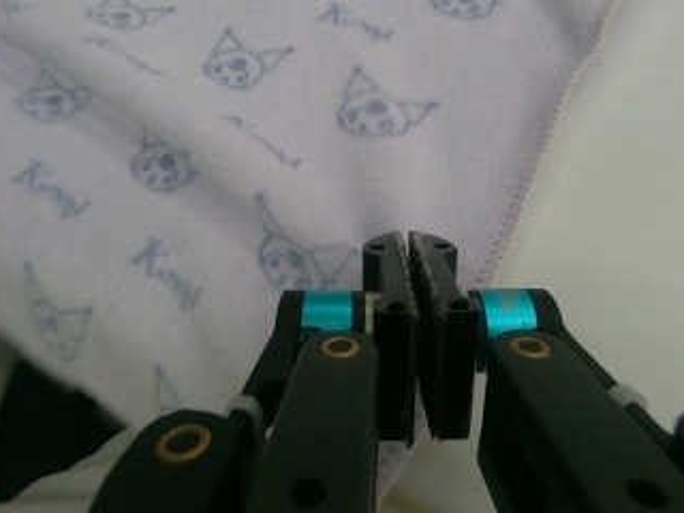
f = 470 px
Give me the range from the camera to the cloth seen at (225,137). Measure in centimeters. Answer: 14.1 cm.
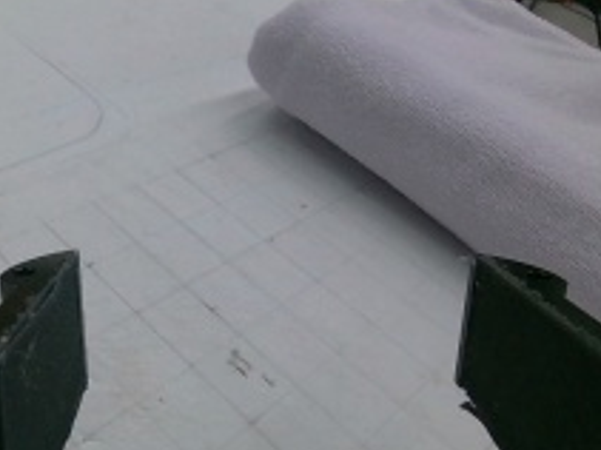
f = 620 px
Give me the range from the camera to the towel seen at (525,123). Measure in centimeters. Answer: 24.2 cm.
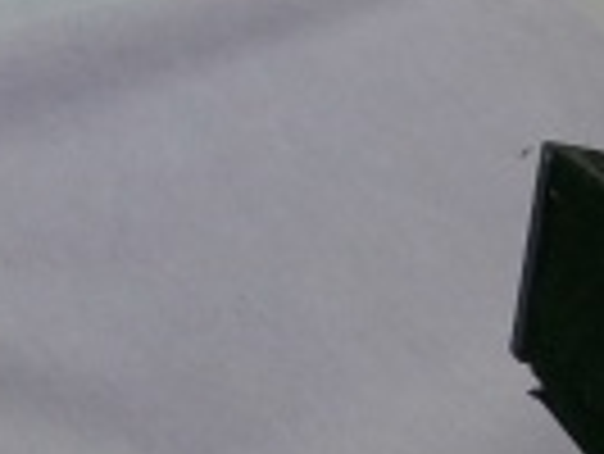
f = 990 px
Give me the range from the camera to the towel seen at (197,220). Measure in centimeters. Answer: 24.3 cm.
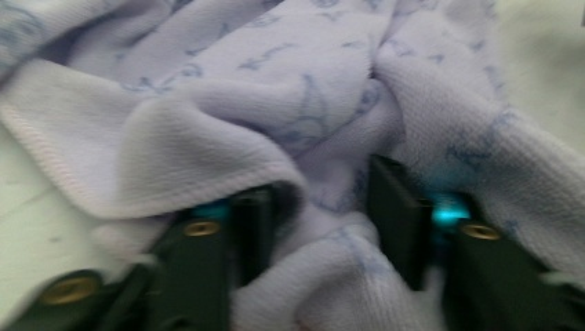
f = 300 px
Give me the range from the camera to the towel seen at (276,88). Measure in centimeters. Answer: 8.7 cm.
